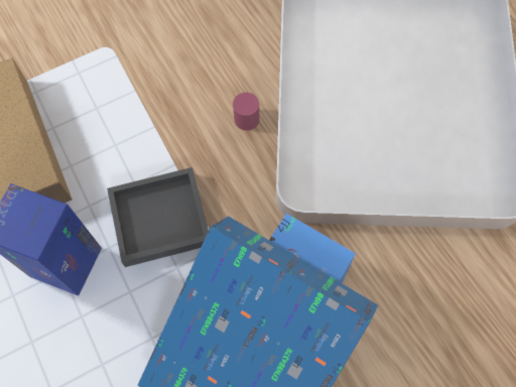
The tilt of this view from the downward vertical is 22 degrees.
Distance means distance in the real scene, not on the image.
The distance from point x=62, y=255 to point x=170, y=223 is 109mm.
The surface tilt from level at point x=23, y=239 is 0 degrees.
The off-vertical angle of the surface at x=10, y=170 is 90 degrees.
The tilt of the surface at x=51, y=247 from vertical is 1 degree.
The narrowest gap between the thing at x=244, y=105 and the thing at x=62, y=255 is 167mm.
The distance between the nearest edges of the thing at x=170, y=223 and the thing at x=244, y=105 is 62mm.
